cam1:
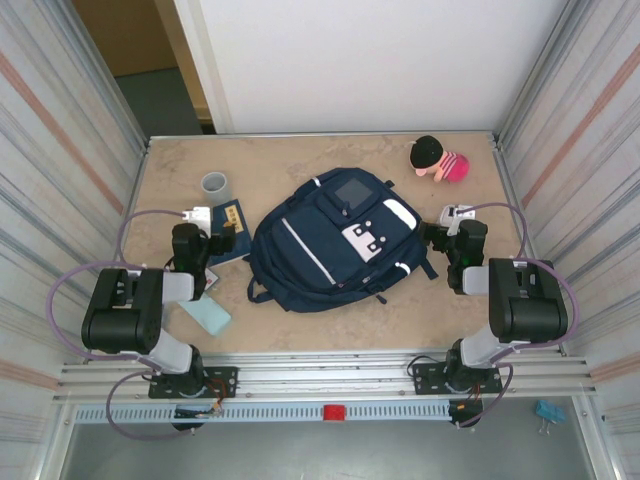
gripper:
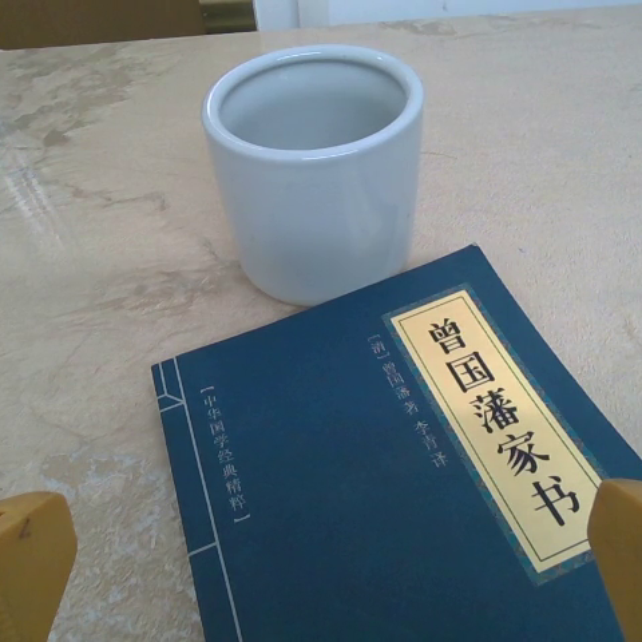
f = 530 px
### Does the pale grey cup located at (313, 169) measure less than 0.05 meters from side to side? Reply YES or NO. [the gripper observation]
NO.

